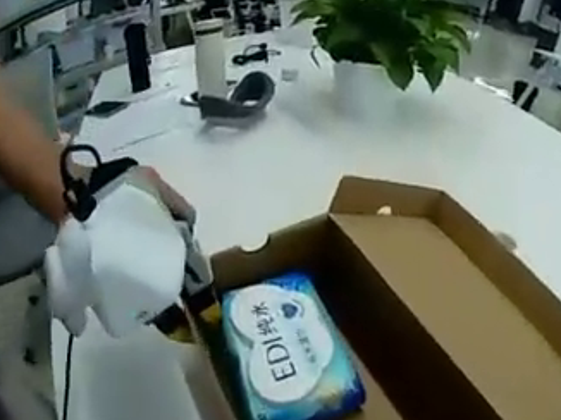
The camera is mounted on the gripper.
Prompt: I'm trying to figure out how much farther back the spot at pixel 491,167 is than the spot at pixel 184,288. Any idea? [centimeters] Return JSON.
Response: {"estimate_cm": 31.3}

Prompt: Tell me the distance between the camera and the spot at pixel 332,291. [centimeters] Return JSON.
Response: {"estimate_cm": 35.1}

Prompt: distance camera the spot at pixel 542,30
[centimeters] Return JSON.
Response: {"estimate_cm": 400.5}

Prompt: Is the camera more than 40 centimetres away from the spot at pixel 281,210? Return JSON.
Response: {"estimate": true}

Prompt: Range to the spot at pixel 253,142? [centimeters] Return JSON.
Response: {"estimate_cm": 67.9}

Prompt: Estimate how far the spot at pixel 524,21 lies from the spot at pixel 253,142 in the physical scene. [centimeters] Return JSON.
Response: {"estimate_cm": 579.4}

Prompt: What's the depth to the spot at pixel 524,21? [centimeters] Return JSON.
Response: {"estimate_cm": 417.9}

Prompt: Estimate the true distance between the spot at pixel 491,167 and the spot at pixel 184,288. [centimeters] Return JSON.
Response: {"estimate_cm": 57.9}

